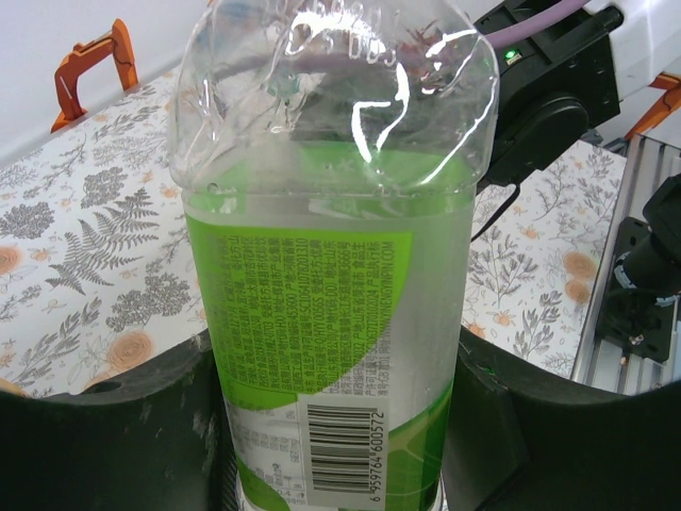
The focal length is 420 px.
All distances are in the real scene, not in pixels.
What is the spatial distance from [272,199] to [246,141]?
0.033ft

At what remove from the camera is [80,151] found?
558mm

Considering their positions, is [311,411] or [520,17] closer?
[311,411]

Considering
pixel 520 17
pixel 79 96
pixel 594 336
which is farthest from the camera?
pixel 79 96

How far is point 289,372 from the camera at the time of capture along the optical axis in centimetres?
7.7

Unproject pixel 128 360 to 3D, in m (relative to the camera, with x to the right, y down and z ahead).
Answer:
(-0.198, 0.099, 0.394)

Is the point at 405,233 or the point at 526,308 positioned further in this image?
the point at 526,308

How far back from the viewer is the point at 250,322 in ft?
0.242

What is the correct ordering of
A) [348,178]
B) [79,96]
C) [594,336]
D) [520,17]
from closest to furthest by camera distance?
[348,178] < [520,17] < [594,336] < [79,96]

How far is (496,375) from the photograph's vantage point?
0.271ft

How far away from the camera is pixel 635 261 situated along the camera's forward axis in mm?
457

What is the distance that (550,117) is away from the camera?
20.0 centimetres

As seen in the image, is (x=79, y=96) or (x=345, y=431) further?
(x=79, y=96)

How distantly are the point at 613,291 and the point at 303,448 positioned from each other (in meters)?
0.498

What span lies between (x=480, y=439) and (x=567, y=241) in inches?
20.42

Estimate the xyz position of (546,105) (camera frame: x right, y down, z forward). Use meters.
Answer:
(0.103, -0.074, 0.202)

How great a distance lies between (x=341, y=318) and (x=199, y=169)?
33 millimetres

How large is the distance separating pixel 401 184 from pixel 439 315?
0.027 metres

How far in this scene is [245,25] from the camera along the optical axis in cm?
7.1

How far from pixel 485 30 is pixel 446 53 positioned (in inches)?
7.50

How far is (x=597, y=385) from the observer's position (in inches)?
16.15

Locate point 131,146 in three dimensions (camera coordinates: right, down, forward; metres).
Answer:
(-0.283, -0.152, 0.572)

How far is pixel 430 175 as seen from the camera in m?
0.064
